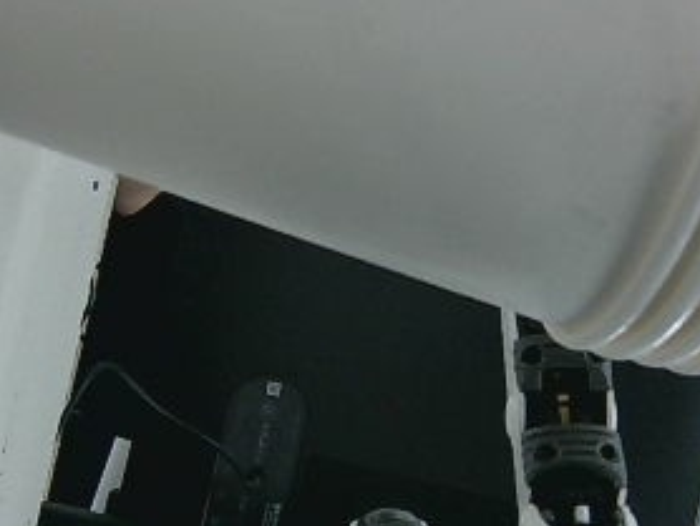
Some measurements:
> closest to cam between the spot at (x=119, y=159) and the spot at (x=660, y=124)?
The spot at (x=660, y=124)
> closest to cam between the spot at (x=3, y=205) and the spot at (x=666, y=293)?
The spot at (x=666, y=293)
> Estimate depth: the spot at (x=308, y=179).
Approx. 5.7 inches
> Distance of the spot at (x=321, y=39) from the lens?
Approx. 5.3 inches
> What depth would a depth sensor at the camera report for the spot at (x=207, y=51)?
Approx. 5.4 inches
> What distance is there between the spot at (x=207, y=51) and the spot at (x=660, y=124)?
Approx. 2.1 inches
